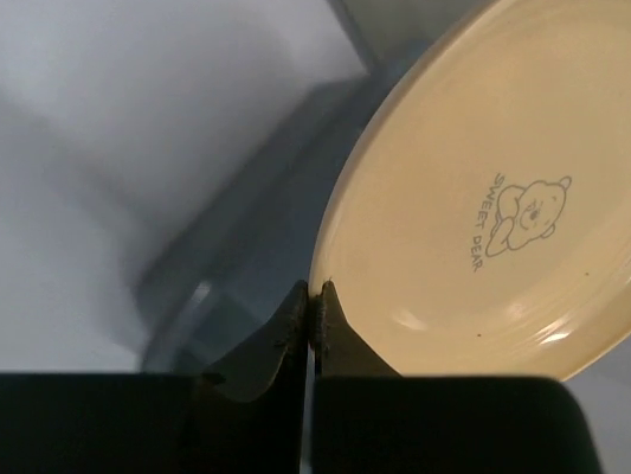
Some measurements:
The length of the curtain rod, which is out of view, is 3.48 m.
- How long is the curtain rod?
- The curtain rod is 3.48 m long.
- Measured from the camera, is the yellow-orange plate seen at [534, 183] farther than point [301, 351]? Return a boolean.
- true
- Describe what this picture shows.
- A dark gripper is at the edge of a pale yellow-orange oval dish with a small cartoon and lettering on it, with a blurry dark grey object and a light surface behind.
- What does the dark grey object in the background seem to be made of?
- It looks like smooth plastic, though it is blurry.
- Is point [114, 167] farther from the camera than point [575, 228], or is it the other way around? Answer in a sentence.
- I think point [114, 167].
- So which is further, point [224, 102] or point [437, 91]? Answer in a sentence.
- My answer is point [224, 102].
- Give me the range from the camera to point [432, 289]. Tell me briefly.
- Roughly 182 millimeters.
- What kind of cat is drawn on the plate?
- It's a bear, not a cat.
